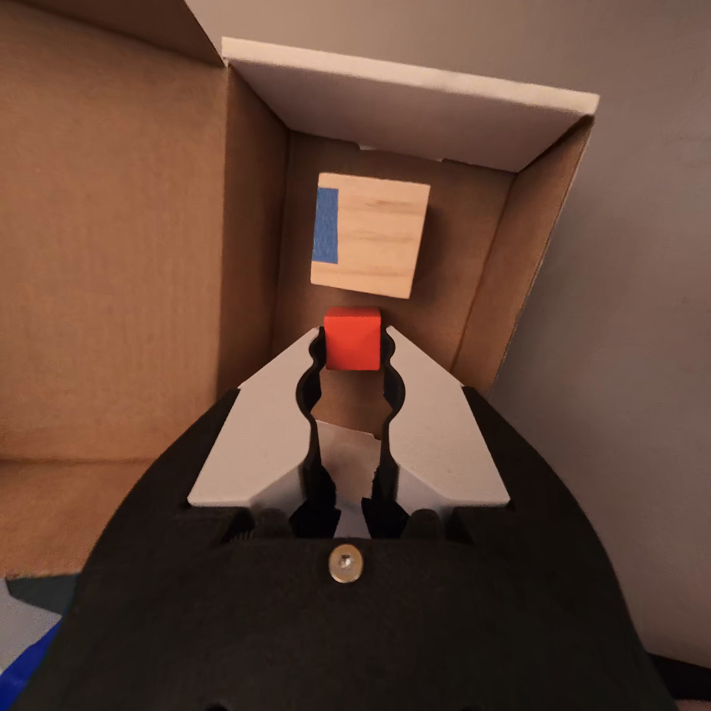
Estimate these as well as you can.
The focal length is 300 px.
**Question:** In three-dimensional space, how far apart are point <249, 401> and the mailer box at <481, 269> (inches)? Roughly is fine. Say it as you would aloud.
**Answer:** five inches

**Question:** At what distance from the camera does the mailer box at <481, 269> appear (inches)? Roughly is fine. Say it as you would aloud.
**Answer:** five inches

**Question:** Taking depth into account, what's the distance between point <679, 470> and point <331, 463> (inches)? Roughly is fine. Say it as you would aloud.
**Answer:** seven inches

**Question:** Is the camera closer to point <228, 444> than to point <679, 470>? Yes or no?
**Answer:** yes

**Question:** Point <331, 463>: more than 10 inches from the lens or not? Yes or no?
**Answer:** no

